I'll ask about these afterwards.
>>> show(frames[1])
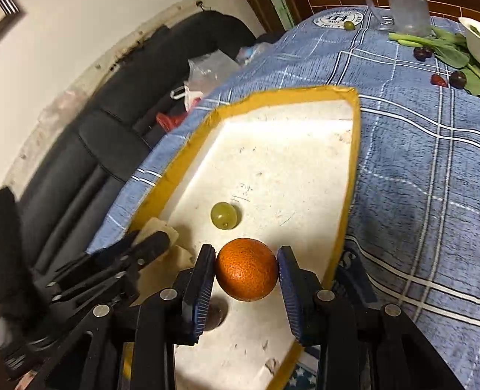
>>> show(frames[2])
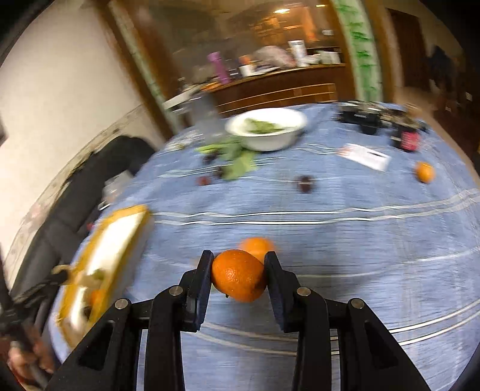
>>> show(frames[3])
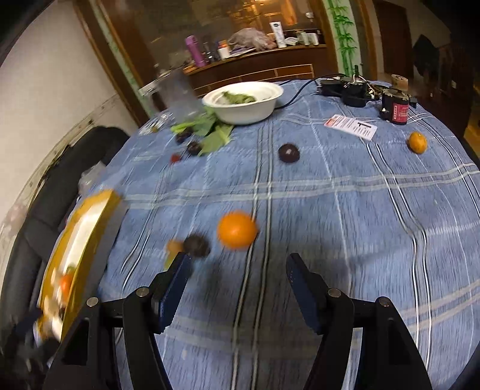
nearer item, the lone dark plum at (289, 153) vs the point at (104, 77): the lone dark plum at (289, 153)
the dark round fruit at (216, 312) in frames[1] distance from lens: 163 mm
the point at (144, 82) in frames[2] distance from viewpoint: 1141 mm
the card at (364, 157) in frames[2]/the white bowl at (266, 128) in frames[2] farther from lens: the white bowl
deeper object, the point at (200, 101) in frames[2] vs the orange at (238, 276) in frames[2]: the point at (200, 101) in frames[2]
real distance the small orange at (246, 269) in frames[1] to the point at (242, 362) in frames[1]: 88 mm
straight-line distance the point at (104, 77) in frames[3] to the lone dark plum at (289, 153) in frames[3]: 1864 mm
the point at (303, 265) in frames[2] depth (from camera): 181 mm
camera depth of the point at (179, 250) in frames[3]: 172 mm
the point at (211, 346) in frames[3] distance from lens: 118 mm
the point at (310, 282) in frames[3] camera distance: 80 mm
